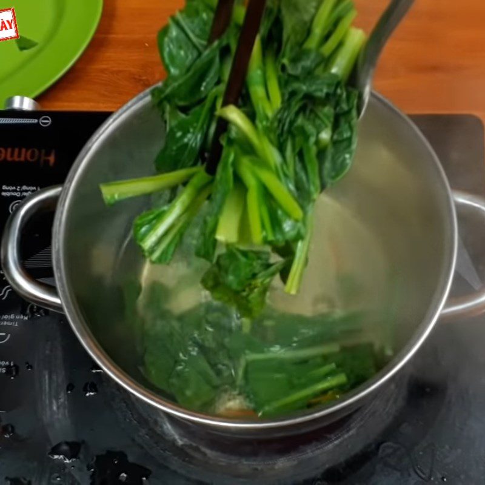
* **dist the pot rim seen at (213,420) to the spot at pixel (465,333) (cm):** 20.9
* **dist the spot at pixel (331,324) to the spot at pixel (277,228) (cm):** 17.7
* **viewer distance to the pot rim (cm):** 55.1
* **the spot at pixel (465,333) camera range (cm):** 66.5
